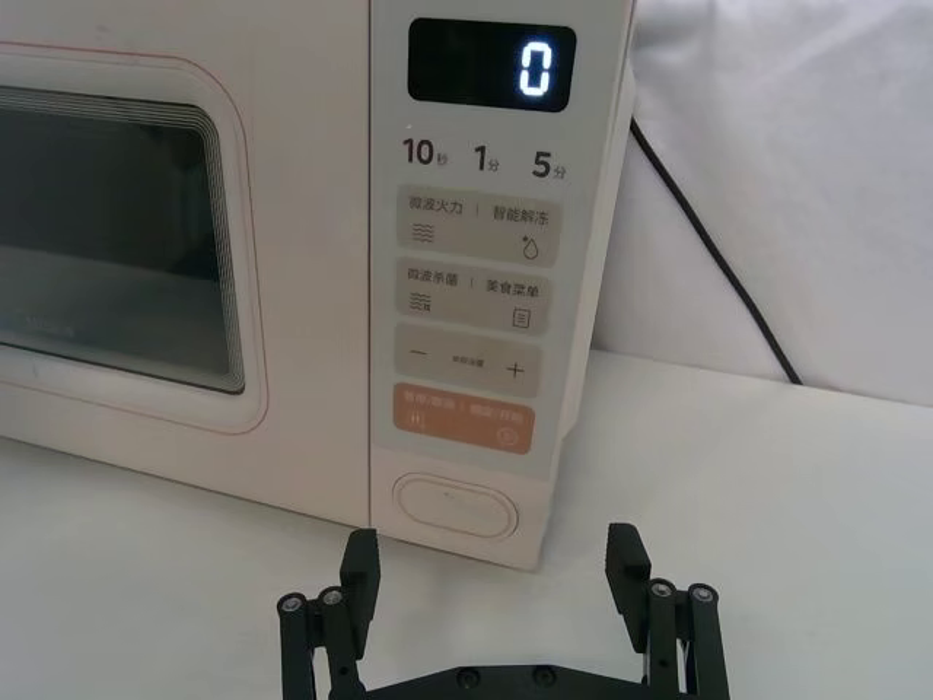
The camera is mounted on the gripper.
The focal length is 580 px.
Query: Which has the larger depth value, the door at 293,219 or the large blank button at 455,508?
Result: large blank button
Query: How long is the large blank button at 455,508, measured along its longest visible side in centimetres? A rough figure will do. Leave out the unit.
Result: 6
